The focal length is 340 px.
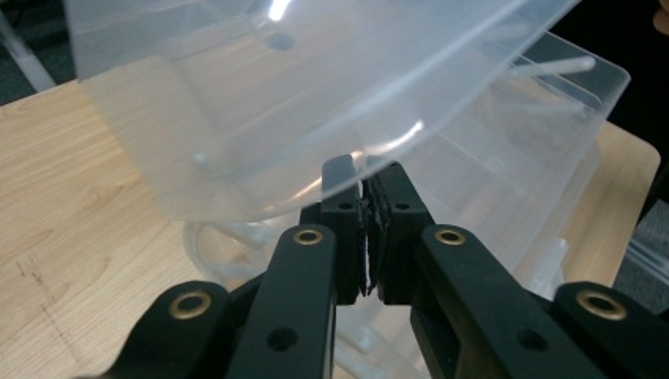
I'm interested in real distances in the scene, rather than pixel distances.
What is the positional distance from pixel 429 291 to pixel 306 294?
0.032 meters

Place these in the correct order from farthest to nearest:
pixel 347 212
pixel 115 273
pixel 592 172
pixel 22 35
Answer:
pixel 22 35, pixel 592 172, pixel 115 273, pixel 347 212

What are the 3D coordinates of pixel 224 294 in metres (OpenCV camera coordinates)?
(-0.020, 0.019, 0.062)

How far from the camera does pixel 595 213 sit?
39.0 cm

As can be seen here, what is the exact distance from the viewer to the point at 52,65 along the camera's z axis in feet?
4.487

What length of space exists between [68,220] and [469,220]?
0.387m

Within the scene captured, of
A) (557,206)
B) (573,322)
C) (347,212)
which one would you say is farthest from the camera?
(557,206)

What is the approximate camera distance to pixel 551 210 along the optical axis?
0.382m

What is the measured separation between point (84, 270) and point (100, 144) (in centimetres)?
14.6

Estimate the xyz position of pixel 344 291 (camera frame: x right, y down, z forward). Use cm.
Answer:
(0.3, 2.6, 8.8)

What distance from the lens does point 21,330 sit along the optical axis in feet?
0.838

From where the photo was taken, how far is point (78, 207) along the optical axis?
1.045ft

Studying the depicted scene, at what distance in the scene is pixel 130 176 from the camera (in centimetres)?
34.6

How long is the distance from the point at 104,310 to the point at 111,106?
0.232 m

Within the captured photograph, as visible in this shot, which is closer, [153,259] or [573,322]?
[573,322]

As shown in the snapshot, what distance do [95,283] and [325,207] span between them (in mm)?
285

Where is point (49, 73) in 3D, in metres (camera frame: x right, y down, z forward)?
(-1.122, -0.458, 1.337)

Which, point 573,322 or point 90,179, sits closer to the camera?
point 573,322

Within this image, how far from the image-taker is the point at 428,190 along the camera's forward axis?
372 millimetres

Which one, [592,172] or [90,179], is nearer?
[90,179]

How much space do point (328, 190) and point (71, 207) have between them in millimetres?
331

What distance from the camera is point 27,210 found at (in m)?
0.311

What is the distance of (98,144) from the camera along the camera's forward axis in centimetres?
36.4
